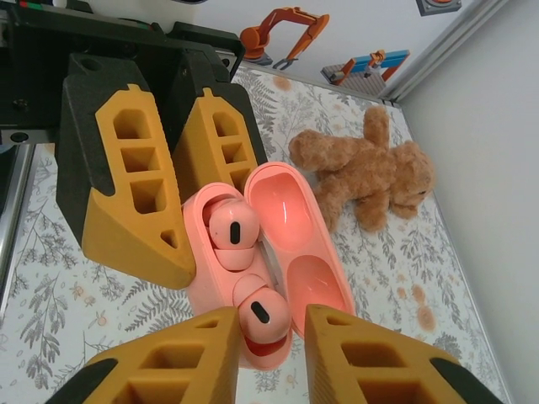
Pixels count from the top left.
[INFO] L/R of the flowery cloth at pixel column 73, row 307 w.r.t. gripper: left
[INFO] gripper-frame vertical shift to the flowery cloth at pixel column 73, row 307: 18.7 cm down
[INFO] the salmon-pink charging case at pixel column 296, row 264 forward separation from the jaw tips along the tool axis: 1.7 cm
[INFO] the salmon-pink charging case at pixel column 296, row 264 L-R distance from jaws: 0.8 cm to the right
